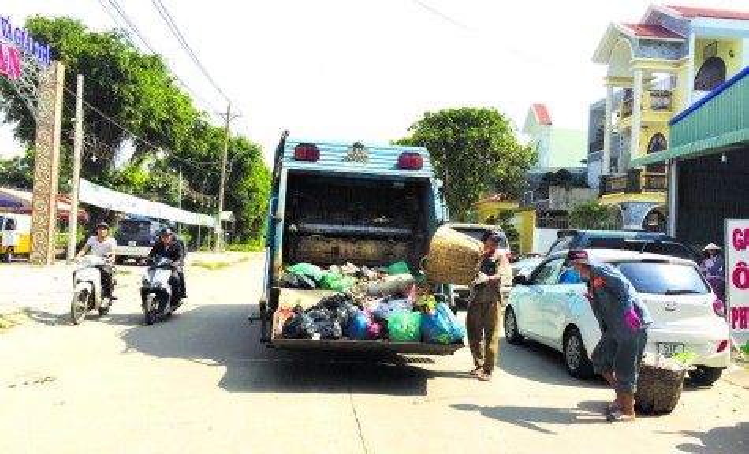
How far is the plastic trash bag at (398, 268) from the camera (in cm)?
900.0
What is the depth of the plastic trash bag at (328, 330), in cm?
700.4
